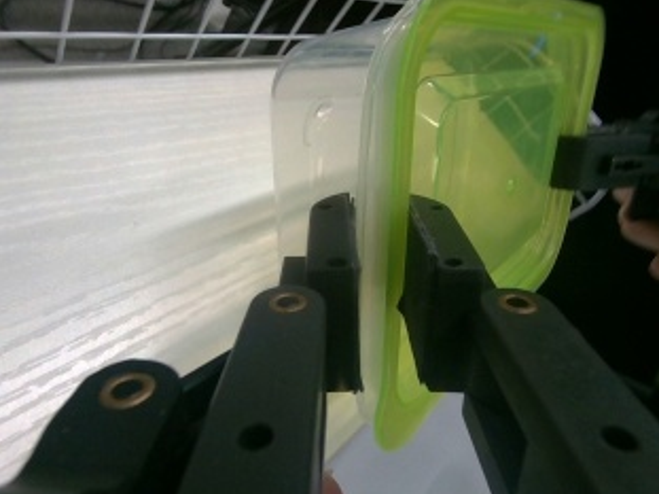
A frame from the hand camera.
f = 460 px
Operator: Using depth, how far is the spot at pixel <378, 128> from the spot at pixel <524, 200>? Give it in inches. No need to be exact.
Robot: 5 in
Operator: How far away does the spot at pixel <509, 28> sit from the point where this was shot? Give it in inches. No need to be exact.
Robot: 6 in
Operator: Please tell me the depth of the yellow-green lid seen at <484, 151> as seen from the camera. Give it in inches. No need to be exact.
Robot: 7 in
Operator: How far is the spot at pixel <223, 215> from me, looking through this camera? Give it in inches. No need to be exact.
Robot: 15 in
Operator: When you look at this photo, can you tell me which of the two, the spot at pixel <524, 200> or the spot at pixel <308, 274>, is positioned farther away from the camera that took it?
Robot: The spot at pixel <524, 200>
Operator: Determine the distance from the yellow-green lid seen at <484, 151> to the spot at pixel <509, 28>. Give it in inches. No need to be exact.
Robot: 2 in
Operator: Next: the spot at pixel <378, 128> or the spot at pixel <526, 60>, which is closer to the camera?
Robot: The spot at pixel <378, 128>
Operator: Tell me the distance between the camera and the spot at pixel <571, 179>. Give it in inches. No need to be exact.
Robot: 8 in
